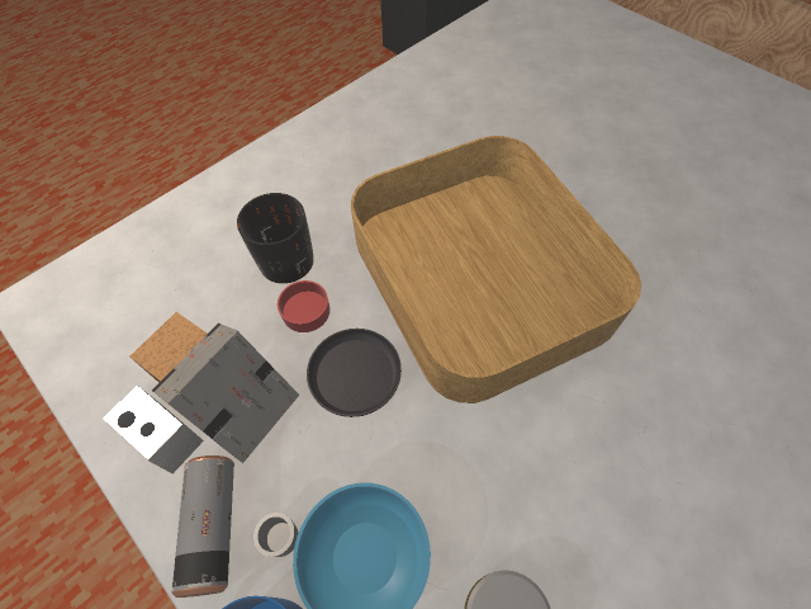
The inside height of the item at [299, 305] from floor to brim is 24mm.
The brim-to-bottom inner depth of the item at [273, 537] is 32mm.
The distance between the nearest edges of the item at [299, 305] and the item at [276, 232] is 18mm.
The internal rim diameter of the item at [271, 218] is 85mm.
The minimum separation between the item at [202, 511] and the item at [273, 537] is 29mm.
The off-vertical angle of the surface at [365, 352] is 90 deg.
